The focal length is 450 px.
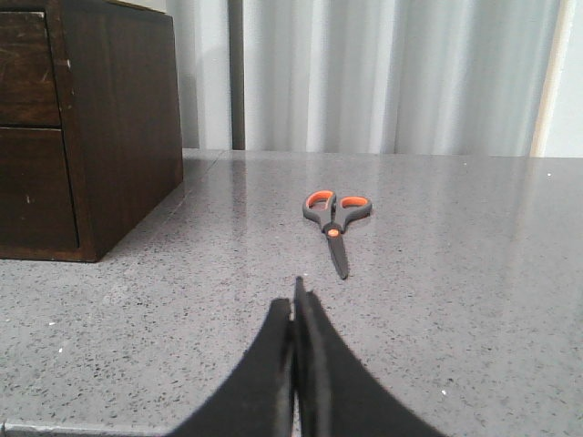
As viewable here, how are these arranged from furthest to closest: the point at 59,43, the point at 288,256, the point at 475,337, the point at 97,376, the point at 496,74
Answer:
the point at 496,74
the point at 288,256
the point at 59,43
the point at 475,337
the point at 97,376

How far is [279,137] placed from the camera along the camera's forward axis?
0.802 meters

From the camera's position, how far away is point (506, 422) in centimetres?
22.8

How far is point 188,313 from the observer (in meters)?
0.313

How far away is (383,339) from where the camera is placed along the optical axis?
291 millimetres

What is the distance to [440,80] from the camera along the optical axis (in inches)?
30.12

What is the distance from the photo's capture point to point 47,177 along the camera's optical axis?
0.350 metres

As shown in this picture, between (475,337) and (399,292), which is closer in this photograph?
(475,337)

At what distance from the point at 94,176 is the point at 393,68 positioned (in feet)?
1.789

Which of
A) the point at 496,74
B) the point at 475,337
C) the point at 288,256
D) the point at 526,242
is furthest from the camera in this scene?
the point at 496,74

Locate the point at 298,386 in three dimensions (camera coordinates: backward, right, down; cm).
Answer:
(-9.3, 0.2, 3.7)

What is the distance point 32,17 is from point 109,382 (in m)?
0.249

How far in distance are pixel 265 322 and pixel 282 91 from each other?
71.2 cm

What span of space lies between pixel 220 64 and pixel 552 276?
584 millimetres

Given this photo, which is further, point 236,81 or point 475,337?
point 236,81

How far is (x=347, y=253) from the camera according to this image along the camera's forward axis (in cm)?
41.1

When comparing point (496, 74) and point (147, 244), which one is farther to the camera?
point (496, 74)

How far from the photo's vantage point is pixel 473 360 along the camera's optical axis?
273 millimetres

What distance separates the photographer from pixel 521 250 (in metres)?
0.426

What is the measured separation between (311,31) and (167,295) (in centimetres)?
54.4

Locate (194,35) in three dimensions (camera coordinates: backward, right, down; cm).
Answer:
(-74.2, -15.5, -28.4)

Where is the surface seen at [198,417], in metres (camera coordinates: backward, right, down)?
(-0.066, -0.013, 0.031)

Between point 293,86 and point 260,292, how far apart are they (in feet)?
1.662
